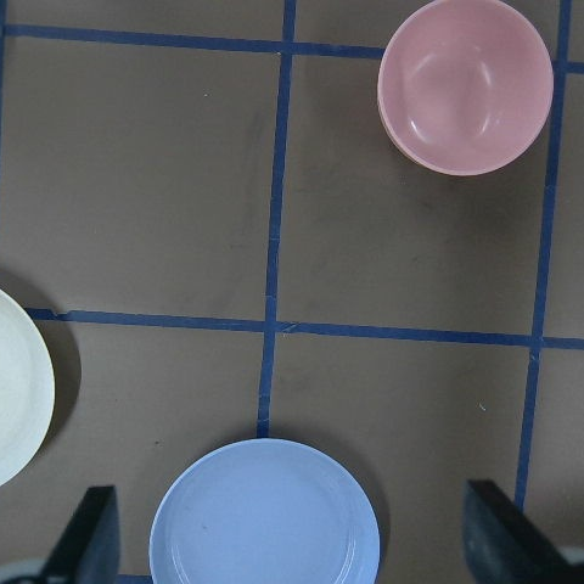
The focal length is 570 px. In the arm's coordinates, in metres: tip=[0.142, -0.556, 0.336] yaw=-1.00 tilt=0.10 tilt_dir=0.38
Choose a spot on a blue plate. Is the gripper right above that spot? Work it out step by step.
Blue plate: pixel (268, 511)
Where the gripper would land: (252, 353)
Gap right in the image ≈ 0.011 m
Gap up in the image ≈ -0.144 m
Image right, in the arm's axes = (cos(yaw), sin(yaw)) = (cos(-1.00), sin(-1.00)) = (0.540, -0.841)
Image up, in the arm's axes = (-sin(yaw), cos(yaw)) = (0.841, 0.540)
Move = gap right × image right + gap up × image up = 0.011 × (0.540, -0.841) + (-0.144) × (0.841, 0.540) = (-0.115, -0.087) m
New position = tip + move = (0.142, -0.556) + (-0.115, -0.087) = (0.027, -0.643) m
Length of the move = √((-0.115)² + (-0.087)²) = 0.144 m
Lined up (within 0.02 m)? 0.144 ≥ 0.02, so no
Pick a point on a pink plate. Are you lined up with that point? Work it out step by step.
Pink plate: pixel (465, 82)
Where the gripper would land: (252, 353)
Gap right in the image ≈ 0.185 m
Gap up in the image ≈ 0.229 m
Image right, in the arm's axes = (cos(yaw), sin(yaw)) = (cos(-1.00), sin(-1.00)) = (0.540, -0.841)
Image up, in the arm's axes = (-sin(yaw), cos(yaw)) = (0.841, 0.540)
Move = gap right × image right + gap up × image up = 0.185 × (0.540, -0.841) + 0.229 × (0.841, 0.540) = (0.292, -0.032) m
New position = tip + move = (0.142, -0.556) + (0.292, -0.032) = (0.434, -0.588) m
Length of the move = √(0.292² + (-0.032)²) = 0.294 m
Lined up (within 0.02 m)? 0.294 ≥ 0.02, so no
